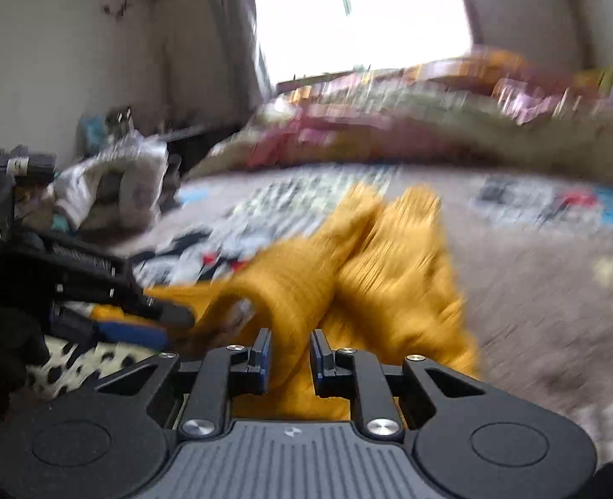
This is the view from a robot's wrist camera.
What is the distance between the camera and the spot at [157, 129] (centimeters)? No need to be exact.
187 centimeters
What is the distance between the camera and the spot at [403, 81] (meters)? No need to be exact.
0.96 meters
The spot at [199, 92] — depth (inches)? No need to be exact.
79 inches
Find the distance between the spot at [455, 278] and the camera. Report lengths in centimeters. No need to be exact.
28 centimeters
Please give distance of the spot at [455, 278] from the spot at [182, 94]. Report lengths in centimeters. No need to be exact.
242 centimeters
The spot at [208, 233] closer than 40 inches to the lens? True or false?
true
